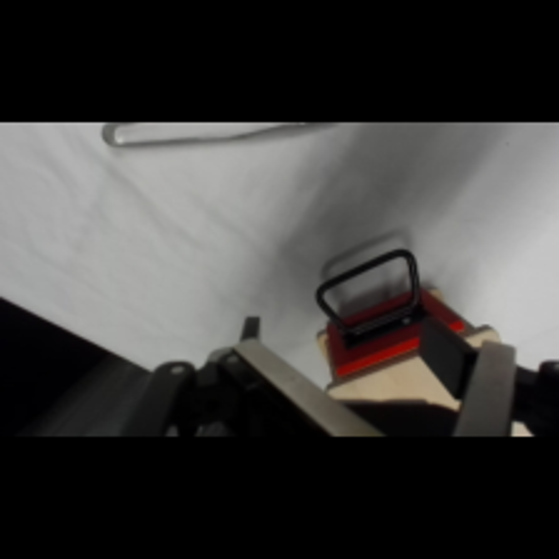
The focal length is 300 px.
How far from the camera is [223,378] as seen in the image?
10.6 centimetres

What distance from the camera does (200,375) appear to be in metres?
0.106

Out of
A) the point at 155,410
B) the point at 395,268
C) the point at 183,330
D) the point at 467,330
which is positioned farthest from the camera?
the point at 183,330

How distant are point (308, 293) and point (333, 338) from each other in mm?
65

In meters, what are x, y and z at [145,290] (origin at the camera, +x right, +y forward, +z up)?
(-0.164, 0.367, -0.009)

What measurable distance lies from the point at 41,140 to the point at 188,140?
0.499ft

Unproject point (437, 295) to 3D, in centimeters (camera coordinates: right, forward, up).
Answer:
(17.9, 34.3, -1.4)

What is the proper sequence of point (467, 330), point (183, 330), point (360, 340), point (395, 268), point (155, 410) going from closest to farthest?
point (155, 410) < point (467, 330) < point (360, 340) < point (395, 268) < point (183, 330)

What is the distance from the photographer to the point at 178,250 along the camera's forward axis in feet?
1.149

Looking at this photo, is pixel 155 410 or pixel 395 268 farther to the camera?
pixel 395 268

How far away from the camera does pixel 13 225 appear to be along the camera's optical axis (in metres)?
0.341

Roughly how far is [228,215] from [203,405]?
26.2cm

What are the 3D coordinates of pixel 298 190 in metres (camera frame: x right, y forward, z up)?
(0.019, 0.325, 0.100)

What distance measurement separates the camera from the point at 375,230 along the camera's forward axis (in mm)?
338

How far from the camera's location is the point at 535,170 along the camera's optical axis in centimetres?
30.7

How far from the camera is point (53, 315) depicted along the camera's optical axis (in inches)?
14.89

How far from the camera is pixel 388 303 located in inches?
13.59

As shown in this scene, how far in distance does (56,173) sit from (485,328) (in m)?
0.447

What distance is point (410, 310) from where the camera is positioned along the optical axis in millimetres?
301

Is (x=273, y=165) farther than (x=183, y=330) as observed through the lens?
No

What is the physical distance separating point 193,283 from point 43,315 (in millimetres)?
196

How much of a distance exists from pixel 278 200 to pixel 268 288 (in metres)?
0.103

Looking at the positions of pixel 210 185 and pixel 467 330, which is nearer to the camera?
pixel 467 330
